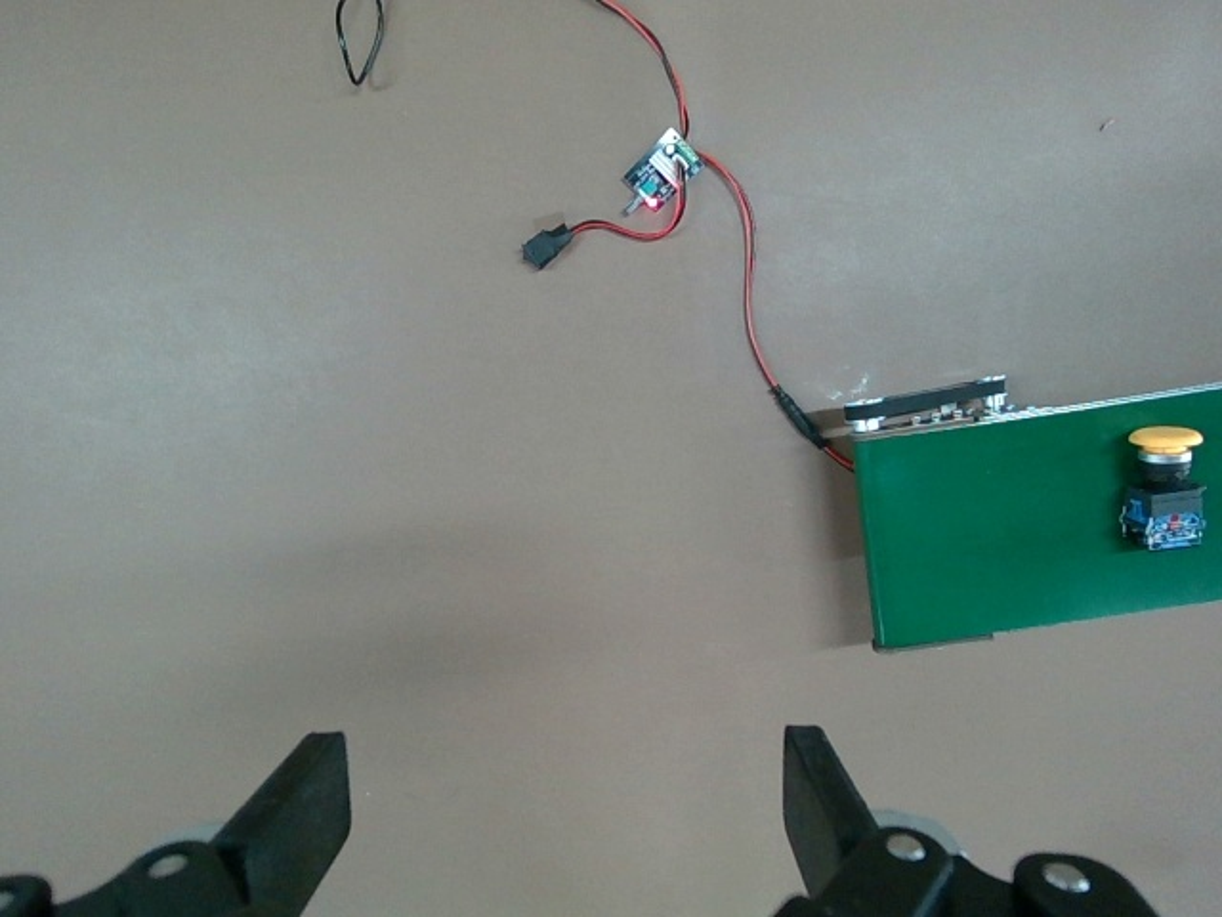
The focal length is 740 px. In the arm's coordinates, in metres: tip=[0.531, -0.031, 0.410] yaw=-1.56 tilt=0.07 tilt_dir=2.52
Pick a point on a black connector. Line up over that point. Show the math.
Black connector: pixel (548, 243)
Going straight down, the gripper lands at: (625, 470)
Error right in the picture ~ -0.053 m
Error up in the picture ~ 0.172 m
Picture right, in the arm's axes = (cos(yaw), sin(yaw)) = (cos(-1.56), sin(-1.56)) = (0.011, -1.000)
Picture up, in the arm's axes = (-sin(yaw), cos(yaw)) = (1.000, 0.011)
Move = error right * picture right + error up * picture up = -0.053 * (0.011, -1.000) + 0.172 * (1.000, 0.011) = (0.171, 0.055) m
Target = tip + move = (0.531, -0.031) + (0.171, 0.055) = (0.702, 0.024) m
Length of the move = sqrt(0.171**2 + 0.055**2) = 0.180 m
Lined up already (within 0.02 m)? 0.180 >= 0.02, so no
